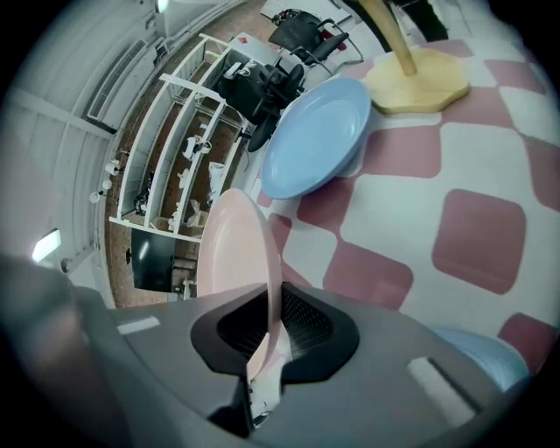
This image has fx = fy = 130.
Which one is more distant from the lens: point 370,191 or point 283,123? Answer in a sentence. Answer: Point 283,123 is the farther one.
Please identify which of point 338,145 and point 190,227 is nearest the camera. Tell me briefly. Answer: Point 338,145, I think.
Compute the depth of point 187,148 in camera coordinates. Tell me briefly. Answer: Depth: 136.8 centimeters.
farther from camera: point 353,276 than point 331,270? Return a boolean. Answer: false
how far is point 283,123 from point 187,148 in real life
Tell me briefly. Answer: Best guess: 175.9 centimeters.
What is the true 3D distance from point 190,227 to point 338,145? Tell me briefly. Answer: Approximately 254.3 centimeters.
What's the length of the vector from point 353,276 to point 331,270? Tell me briefly. Answer: Around 2.7 centimeters.
